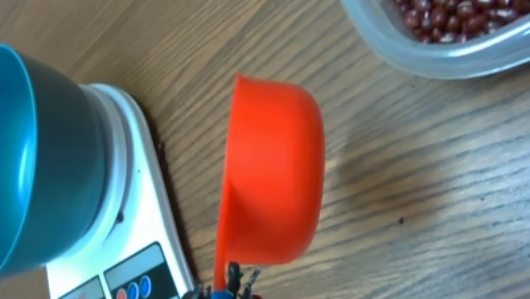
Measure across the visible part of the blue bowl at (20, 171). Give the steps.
True size ≈ 13.7 cm
Opposite edges: (19, 54), (19, 271)
Size in pixels = 271 − 54 = 217 px
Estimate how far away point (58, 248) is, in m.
0.288
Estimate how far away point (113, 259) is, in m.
0.322
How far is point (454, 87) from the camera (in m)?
0.209
